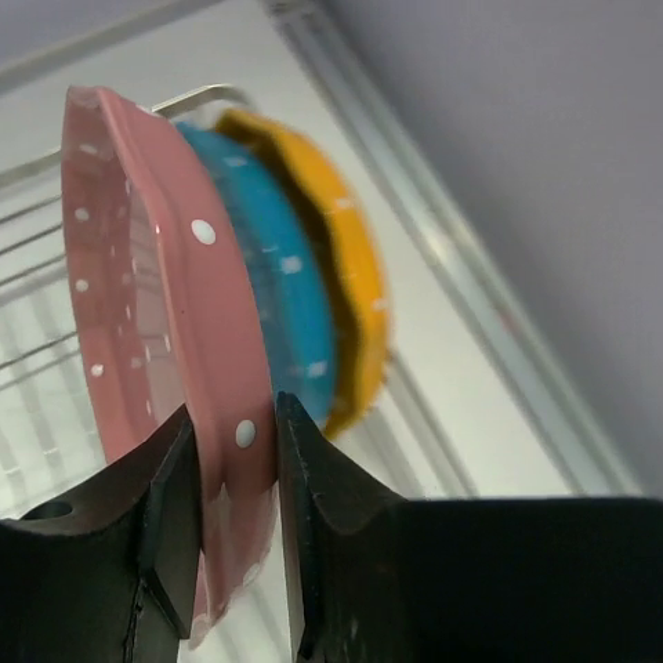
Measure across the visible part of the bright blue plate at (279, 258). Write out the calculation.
True size ≈ 14.0 cm
Edges: (227, 138), (328, 415)
Apparent size = √((328 − 227)² + (415 − 138)²) = 295 px
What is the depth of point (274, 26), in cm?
50.6
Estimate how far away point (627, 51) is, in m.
0.278
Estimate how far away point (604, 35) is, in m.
0.285
